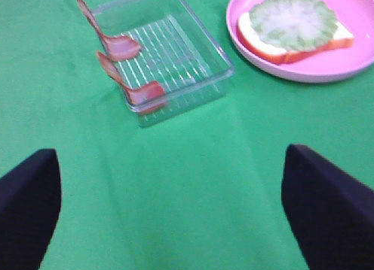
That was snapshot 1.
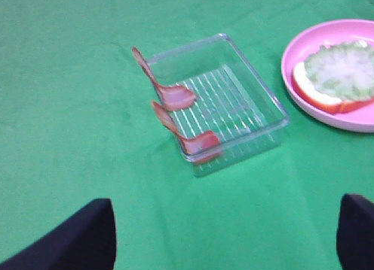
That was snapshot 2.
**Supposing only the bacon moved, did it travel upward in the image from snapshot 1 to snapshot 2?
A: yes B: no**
B: no

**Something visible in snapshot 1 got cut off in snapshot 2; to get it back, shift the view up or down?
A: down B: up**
A: down

